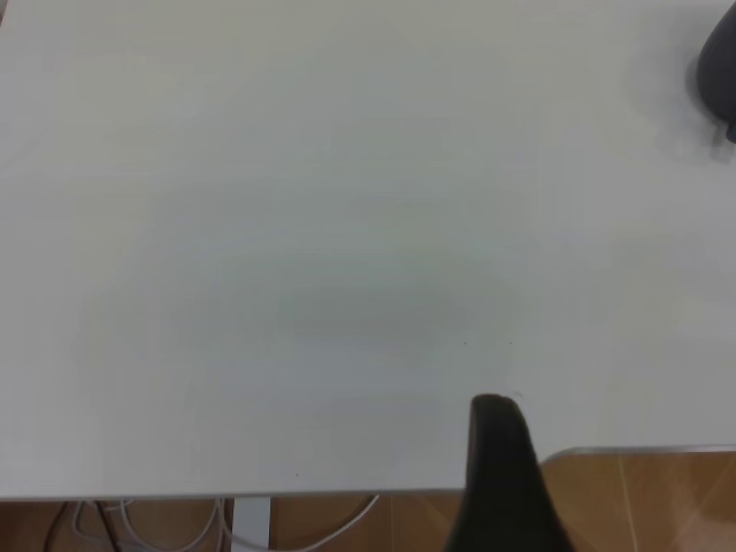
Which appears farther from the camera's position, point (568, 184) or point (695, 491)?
point (695, 491)

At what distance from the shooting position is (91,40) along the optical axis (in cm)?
61.2

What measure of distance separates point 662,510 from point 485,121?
3.504ft

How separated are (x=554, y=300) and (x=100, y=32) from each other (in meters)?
0.447

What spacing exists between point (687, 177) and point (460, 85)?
19.4 centimetres

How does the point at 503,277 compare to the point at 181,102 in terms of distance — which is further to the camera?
the point at 181,102

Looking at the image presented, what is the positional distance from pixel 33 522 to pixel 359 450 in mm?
1090

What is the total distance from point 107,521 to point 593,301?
3.613 feet

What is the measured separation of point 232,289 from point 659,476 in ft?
3.790

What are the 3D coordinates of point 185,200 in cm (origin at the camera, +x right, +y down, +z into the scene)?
(-14.7, -6.5, 54.5)

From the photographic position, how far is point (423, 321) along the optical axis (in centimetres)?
50.2

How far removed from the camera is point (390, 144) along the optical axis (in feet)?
1.860

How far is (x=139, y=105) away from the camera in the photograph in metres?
0.583

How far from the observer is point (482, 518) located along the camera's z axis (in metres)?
0.089

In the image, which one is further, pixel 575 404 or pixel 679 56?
pixel 679 56

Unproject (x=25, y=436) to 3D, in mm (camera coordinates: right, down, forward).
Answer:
(-230, 100, 468)

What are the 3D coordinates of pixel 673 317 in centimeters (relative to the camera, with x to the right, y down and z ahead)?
(21.1, 2.4, 50.3)

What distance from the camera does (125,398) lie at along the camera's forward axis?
479 millimetres

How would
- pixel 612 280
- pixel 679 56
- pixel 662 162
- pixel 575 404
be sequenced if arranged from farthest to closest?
pixel 679 56, pixel 662 162, pixel 612 280, pixel 575 404

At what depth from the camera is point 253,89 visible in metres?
0.590

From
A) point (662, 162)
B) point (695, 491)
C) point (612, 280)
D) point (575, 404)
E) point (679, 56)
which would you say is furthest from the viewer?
point (695, 491)

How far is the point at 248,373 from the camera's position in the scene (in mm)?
486

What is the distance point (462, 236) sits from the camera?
53.2cm
